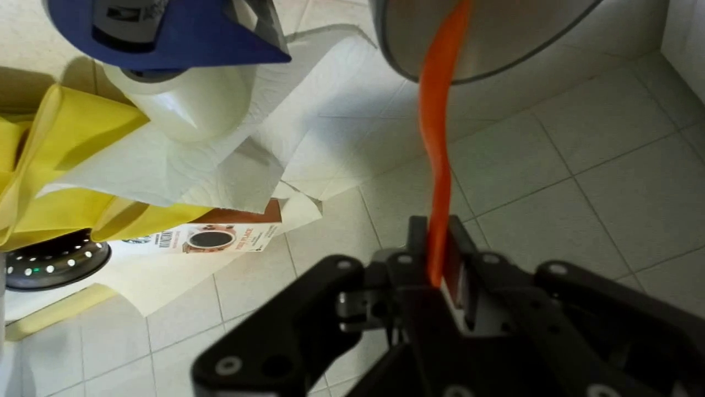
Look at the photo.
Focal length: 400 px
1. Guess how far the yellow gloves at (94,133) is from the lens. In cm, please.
About 23.0 cm.
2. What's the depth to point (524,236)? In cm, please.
About 42.1 cm.
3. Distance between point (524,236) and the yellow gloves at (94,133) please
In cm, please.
About 38.4 cm.
